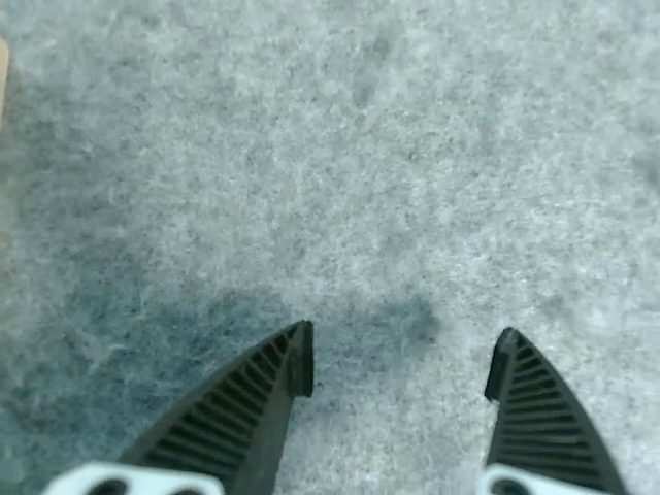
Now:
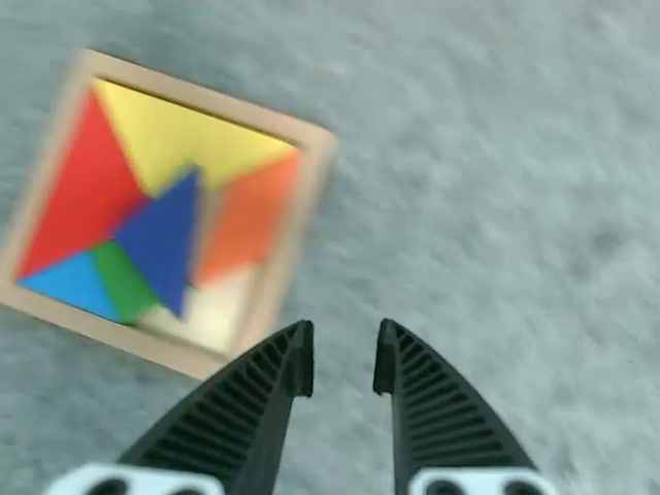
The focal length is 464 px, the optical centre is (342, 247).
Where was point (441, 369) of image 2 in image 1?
on the gripper
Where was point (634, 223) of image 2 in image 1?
[408, 14]
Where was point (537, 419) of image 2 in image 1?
[382, 283]
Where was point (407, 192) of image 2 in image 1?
[120, 73]
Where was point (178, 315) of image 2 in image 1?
out of view
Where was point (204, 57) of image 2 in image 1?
out of view
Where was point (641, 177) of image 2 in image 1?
out of view
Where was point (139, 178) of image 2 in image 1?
out of view
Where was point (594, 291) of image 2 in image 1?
[392, 105]
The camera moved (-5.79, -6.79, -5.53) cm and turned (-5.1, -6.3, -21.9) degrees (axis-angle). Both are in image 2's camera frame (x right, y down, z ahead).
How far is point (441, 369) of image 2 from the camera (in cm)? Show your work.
In image 1: it moves with the camera, so can't triangulate
Depth by eye ≈ 10.5 cm
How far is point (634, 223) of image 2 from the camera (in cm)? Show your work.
In image 1: (408, 14)
Lens distortion: small
Corrected for the turn = (408, 14) rotated by (5.1, 6.3, 21.9) degrees = (563, 8)
Parallax in y = 8 − 223 = -215 px
Pixels from centre = 8 − 247 = -239 px
Depth = (focal length × move down − pixels from centre × move ahead) / parallax = (464 × (-6.79) − (-239) × (-5.53)) / (-215) = (-3150.56 − 1321.67) / (-215) = -4472.23 / (-215) = 20.8 cm
